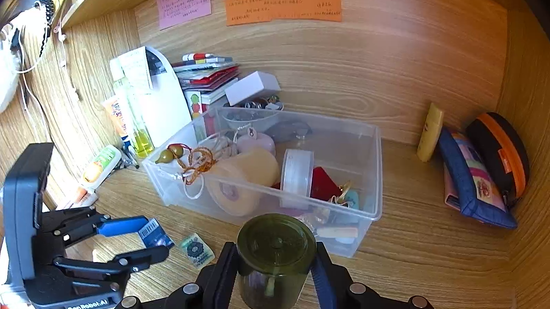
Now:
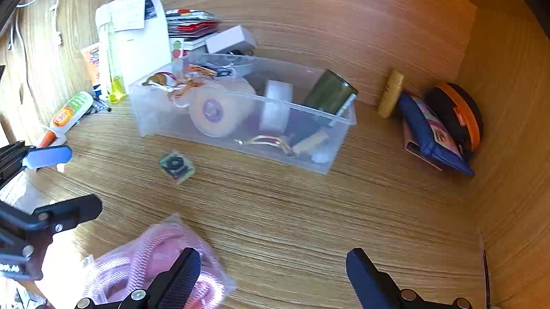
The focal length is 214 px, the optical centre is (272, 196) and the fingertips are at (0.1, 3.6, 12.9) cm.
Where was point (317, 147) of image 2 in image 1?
[341, 234]
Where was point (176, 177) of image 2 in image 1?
[196, 264]
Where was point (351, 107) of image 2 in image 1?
[378, 191]
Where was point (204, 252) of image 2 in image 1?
out of view
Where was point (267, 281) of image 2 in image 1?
out of view
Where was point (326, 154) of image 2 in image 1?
[351, 240]
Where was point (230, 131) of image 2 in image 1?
[251, 210]
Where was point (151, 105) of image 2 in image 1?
[168, 179]
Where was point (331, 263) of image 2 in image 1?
out of view
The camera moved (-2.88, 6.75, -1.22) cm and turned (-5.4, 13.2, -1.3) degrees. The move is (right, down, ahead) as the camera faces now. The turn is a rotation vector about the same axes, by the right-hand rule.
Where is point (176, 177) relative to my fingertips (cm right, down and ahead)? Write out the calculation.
Match in image 1: (196, 264)
Lens distortion: too large to triangulate
Estimated depth: about 19.5 cm
Right of the camera: about -9.4 cm
Down from the camera: about -1.8 cm
From the fingertips = (right, down, depth) - fingertips = (-9.4, -1.8, 19.5) - (0.1, 3.6, 12.9) = (-9.5, -5.4, 6.6) cm
Between the fingers? no
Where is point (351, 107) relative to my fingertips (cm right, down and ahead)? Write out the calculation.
Match in image 1: (378, 191)
Lens distortion: too large to triangulate
Estimated depth: about 19.5 cm
Right of the camera: about 8.1 cm
Down from the camera: about -9.1 cm
From the fingertips = (right, down, depth) - fingertips = (8.1, -9.1, 19.5) - (0.1, 3.6, 12.9) = (8.0, -12.7, 6.6) cm
Between the fingers? no
